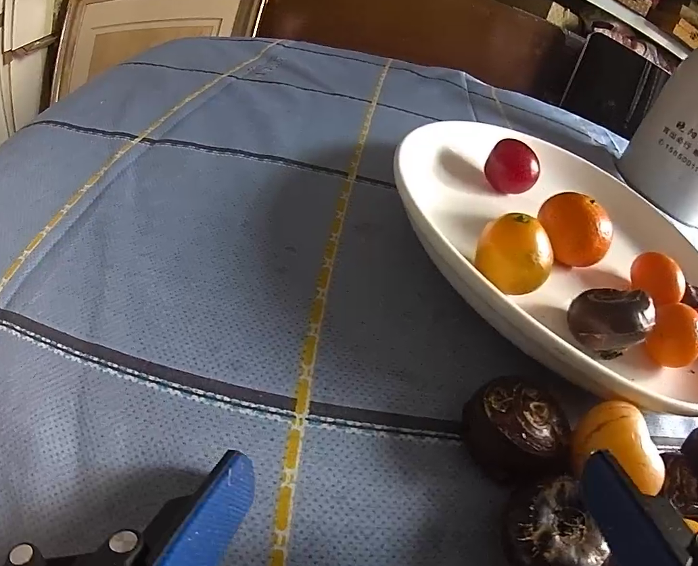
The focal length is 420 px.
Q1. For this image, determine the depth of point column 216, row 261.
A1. I'd say 185mm.

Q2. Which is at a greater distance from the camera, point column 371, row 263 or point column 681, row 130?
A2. Point column 681, row 130 sits farther back.

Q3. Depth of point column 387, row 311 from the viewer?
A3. 181mm.

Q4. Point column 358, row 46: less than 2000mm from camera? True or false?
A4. True

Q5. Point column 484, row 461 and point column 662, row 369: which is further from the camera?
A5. Point column 662, row 369 is further.

